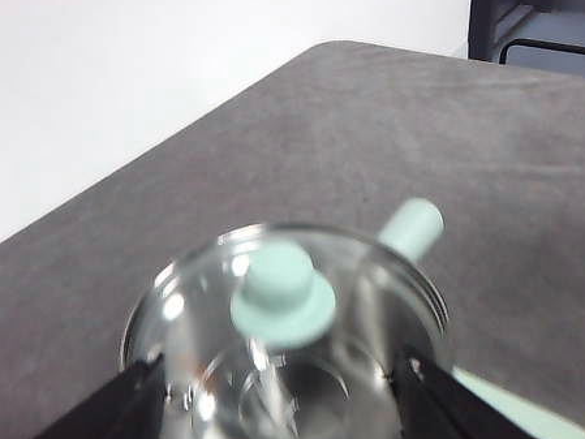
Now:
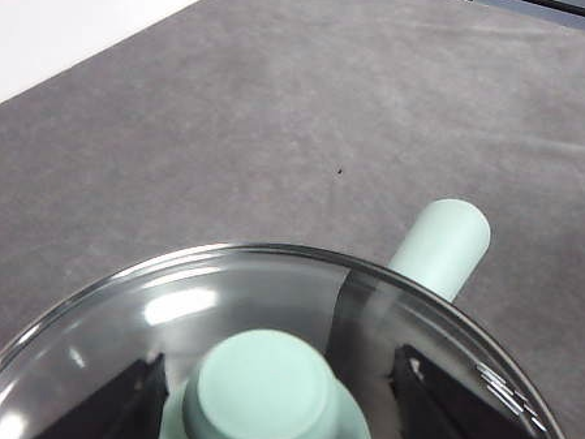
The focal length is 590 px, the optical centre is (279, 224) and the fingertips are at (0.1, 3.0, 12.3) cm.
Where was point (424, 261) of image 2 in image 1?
[396, 236]
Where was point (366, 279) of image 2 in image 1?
[352, 242]
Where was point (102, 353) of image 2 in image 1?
[213, 282]
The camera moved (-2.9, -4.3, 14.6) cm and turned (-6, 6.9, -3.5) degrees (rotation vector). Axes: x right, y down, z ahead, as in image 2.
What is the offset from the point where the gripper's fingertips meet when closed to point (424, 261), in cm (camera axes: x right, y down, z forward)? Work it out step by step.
In image 1: (396, 236)
Lens distortion: small
With the camera's turn undone = (396, 236) rotated by (6, -6.9, 3.5) degrees = (325, 179)
Disparity in x = 325 − 424 = -99 px
Pixels from centre = 325 − 279 = 46 px
Depth = (focal length × move right − pixels from centre × move ahead) / disparity = (590 × (-2.9) − 46 × 14.6) / (-99) = (-1711 − 671.6) / (-99) = -2382.6 / (-99) = 24.1 cm
Right of the camera = (x − centre x) × depth / focal length = (424 − 279) × 24.1 / 590 = 5.9 cm
Down from the camera = (y − centre y) × depth / focal length = (261 − 224) × 24.1 / 590 = 1.5 cm
Offset = (right, down, depth) − fingertips = (5.9, 1.5, 24.1) − (0.1, 3.0, 12.3) = (5.8, -1.5, 11.8) cm
Would the fingertips close on that exact spot? no
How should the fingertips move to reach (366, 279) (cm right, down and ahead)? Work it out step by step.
In image 1: (352, 242)
Lens distortion: small
With the camera's turn undone = (352, 242) rotated by (6, -6.9, 3.5) degrees = (281, 182)
Disparity in y = 182 − 279 = -97 px
Pixels from centre = 182 − 224 = -42 px
Depth = (focal length × move down − pixels from centre × move ahead) / disparity = (590 × (-4.3) − (-42) × 14.6) / (-97) = (-2537 − (-613.2)) / (-97) = -1923.8 / (-97) = 19.8 cm
Right of the camera = (x − centre x) × depth / focal length = (366 − 279) × 19.8 / 590 = 2.9 cm
Down from the camera = (y − centre y) × depth / focal length = (279 − 224) × 19.8 / 590 = 1.8 cm
Offset = (right, down, depth) − fingertips = (2.9, 1.8, 19.8) − (0.1, 3.0, 12.3) = (2.8, -1.2, 7.5) cm
Would the fingertips close on that exact spot? no
